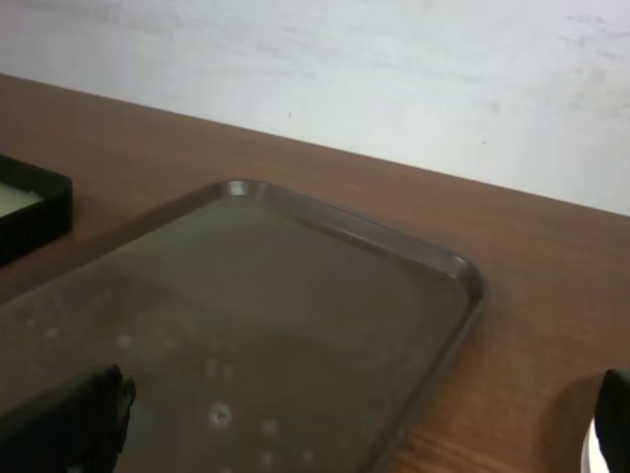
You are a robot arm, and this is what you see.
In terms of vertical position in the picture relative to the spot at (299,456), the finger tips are further up.
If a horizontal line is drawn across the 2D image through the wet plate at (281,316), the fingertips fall below it.
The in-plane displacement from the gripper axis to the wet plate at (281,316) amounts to 61 mm to the left and 155 mm down.
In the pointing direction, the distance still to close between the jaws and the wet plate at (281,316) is 232 mm.
